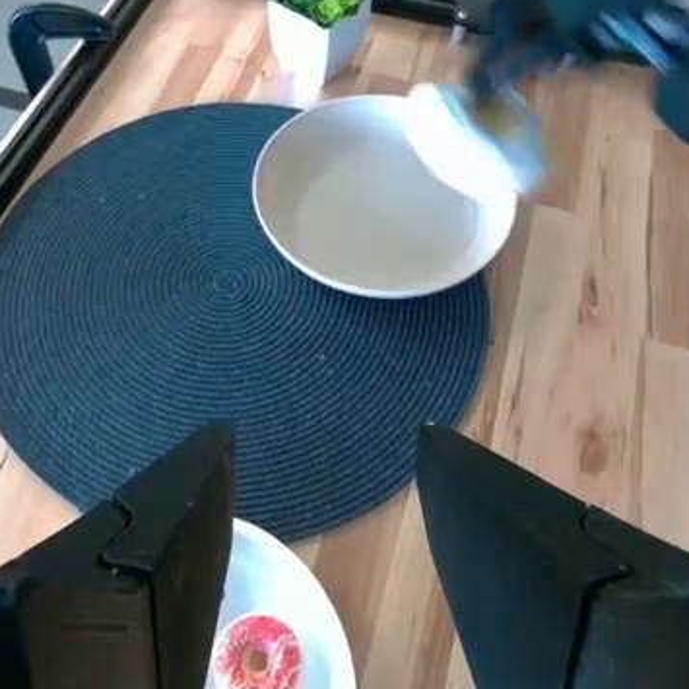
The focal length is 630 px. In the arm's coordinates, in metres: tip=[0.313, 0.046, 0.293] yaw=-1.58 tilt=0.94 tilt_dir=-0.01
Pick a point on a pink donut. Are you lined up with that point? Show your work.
Pink donut: pixel (259, 643)
Where the gripper would land if lowered straight down: (305, 666)
Offset right in the image ≈ -0.025 m
Offset up in the image ≈ 0.011 m
Image right, in the arm's axes = (cos(yaw), sin(yaw)) = (cos(-1.58), sin(-1.58)) = (-0.009, -1.000)
Image up, in the arm's axes = (-sin(yaw), cos(yaw)) = (1.000, -0.009)
Move = offset right × image right + offset up × image up = -0.025 × (-0.009, -1.000) + 0.011 × (1.000, -0.009) = (0.011, 0.025) m
New position = tip + move = (0.313, 0.046) + (0.011, 0.025) = (0.324, 0.071) m
Length of the move = √(0.011² + 0.025²) = 0.027 m
Lined up (within 0.02 m)? 0.027 ≥ 0.02, so no
